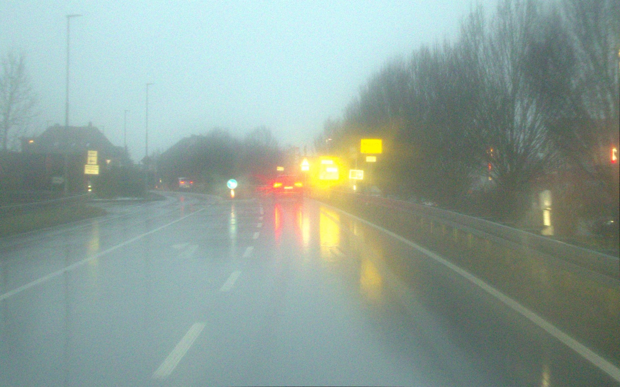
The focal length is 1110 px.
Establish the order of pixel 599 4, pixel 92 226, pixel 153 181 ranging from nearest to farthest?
1. pixel 599 4
2. pixel 92 226
3. pixel 153 181

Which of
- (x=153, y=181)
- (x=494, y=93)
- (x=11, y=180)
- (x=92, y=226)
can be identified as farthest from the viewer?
(x=153, y=181)

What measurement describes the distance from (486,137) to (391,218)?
1652cm

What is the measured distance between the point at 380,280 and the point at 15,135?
54.9ft

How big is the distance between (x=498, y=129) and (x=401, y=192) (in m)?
16.1

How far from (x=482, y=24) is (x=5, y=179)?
40920 millimetres

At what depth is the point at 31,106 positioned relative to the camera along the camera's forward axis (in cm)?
4669

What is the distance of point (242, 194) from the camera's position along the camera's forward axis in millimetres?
69613

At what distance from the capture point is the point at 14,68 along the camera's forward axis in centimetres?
4611

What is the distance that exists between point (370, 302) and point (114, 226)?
2813 cm

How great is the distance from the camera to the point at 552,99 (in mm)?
22658

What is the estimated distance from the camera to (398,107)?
48202mm

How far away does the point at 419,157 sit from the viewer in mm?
48248

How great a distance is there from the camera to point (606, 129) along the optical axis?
22.3m

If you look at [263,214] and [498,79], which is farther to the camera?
[263,214]

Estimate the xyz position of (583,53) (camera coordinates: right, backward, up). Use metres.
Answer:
(5.43, -21.83, 2.67)

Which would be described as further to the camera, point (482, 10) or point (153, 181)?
point (153, 181)

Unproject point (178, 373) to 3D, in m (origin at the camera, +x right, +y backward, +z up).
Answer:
(-1.00, -8.60, -1.42)

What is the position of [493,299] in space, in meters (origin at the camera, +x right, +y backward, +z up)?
(2.26, -13.53, -1.34)

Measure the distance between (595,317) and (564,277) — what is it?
3840 mm

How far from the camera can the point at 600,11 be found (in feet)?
71.0

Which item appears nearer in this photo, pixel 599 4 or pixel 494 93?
pixel 599 4

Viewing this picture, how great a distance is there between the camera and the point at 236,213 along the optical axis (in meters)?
69.6
